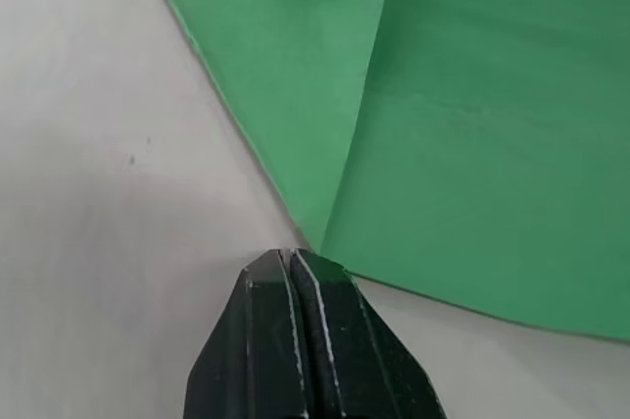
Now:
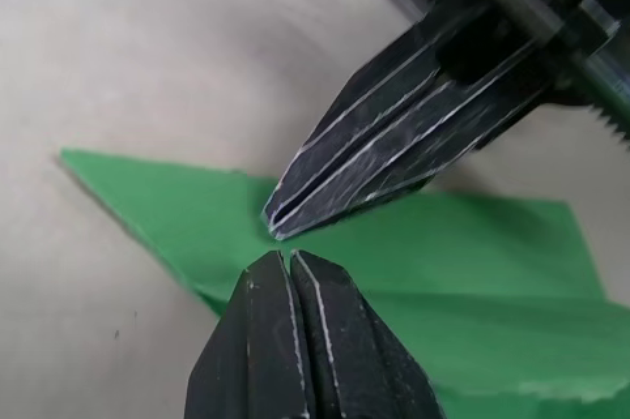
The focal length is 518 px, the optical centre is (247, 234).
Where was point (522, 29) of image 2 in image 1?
out of view
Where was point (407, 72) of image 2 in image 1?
out of view
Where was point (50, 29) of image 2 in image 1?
out of view
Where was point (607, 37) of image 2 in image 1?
out of view
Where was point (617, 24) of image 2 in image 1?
out of view
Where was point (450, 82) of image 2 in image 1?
out of view
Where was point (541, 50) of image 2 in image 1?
out of view
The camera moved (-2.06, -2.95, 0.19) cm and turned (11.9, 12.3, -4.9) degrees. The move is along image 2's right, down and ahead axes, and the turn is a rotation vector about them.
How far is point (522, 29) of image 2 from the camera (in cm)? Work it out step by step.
In image 1: out of view, so can't triangulate
Depth by eye ~ 11.0 cm
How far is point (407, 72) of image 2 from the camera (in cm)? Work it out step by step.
In image 1: out of view, so can't triangulate
Depth by eye ~ 11.4 cm
